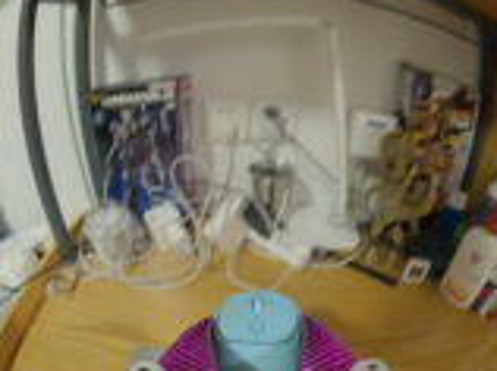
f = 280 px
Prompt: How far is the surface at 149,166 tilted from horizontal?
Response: 89 deg

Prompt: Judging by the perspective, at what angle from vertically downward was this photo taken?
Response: 64 deg

